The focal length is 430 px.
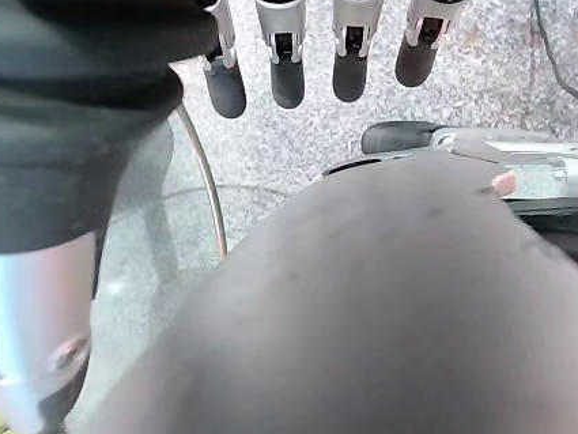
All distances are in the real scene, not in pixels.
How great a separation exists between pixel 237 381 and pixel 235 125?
0.635 m

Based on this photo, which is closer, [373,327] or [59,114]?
[59,114]

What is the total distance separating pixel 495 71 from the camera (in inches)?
23.12

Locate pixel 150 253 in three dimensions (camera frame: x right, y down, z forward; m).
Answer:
(-0.238, 0.063, 0.751)

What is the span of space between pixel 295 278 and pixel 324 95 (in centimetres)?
58.8

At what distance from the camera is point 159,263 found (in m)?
0.749

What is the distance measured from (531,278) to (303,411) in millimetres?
54

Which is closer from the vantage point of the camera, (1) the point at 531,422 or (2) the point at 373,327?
(1) the point at 531,422

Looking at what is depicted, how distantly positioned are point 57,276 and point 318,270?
53mm

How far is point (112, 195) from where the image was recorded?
0.068 m

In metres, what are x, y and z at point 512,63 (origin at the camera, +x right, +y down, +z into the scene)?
(0.310, -0.214, 0.581)

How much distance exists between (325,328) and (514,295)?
0.038 m

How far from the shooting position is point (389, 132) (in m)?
0.611

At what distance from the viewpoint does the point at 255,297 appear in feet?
0.319

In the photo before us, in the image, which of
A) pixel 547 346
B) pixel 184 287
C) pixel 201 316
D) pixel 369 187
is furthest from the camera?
pixel 184 287

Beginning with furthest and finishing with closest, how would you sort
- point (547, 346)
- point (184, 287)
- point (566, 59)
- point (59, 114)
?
point (184, 287)
point (566, 59)
point (547, 346)
point (59, 114)

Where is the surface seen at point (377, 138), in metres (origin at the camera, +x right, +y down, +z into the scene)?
(0.129, -0.115, 0.620)

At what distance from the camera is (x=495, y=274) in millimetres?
90

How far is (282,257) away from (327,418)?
4.4 cm

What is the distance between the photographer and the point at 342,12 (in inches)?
5.35

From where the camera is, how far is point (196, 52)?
0.208 ft

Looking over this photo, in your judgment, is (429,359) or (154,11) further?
(429,359)

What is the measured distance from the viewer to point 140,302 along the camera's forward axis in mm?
765
